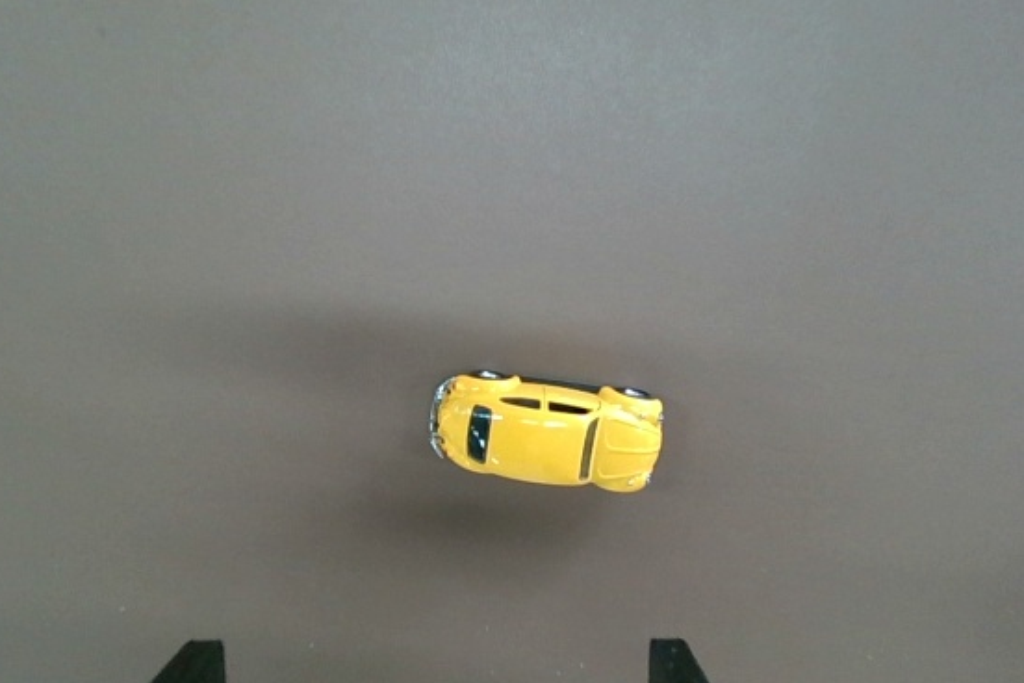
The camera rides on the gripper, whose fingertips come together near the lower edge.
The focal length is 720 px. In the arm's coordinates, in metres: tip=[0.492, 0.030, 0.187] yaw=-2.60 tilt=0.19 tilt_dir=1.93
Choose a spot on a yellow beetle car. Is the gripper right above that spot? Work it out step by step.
Yellow beetle car: at (505, 425)
Spot straight below the gripper: (473, 415)
Gap right in the image ≈ 0.014 m
Gap up in the image ≈ -0.004 m
Image right, in the arm's axes = (cos(yaw), sin(yaw)) = (cos(-2.60), sin(-2.60)) = (-0.857, -0.516)
Image up, in the arm's axes = (-sin(yaw), cos(yaw)) = (0.516, -0.857)
Move = gap right × image right + gap up × image up = 0.014 × (-0.857, -0.516) + (-0.004) × (0.516, -0.857) = (-0.014, -0.004) m
Target = tip + move = (0.492, 0.030) + (-0.014, -0.004) = (0.478, 0.026) m
Length of the move = √((-0.014)² + (-0.004)²) = 0.015 m
Lined up (within 0.02 m)? 0.015 < 0.02, so yes
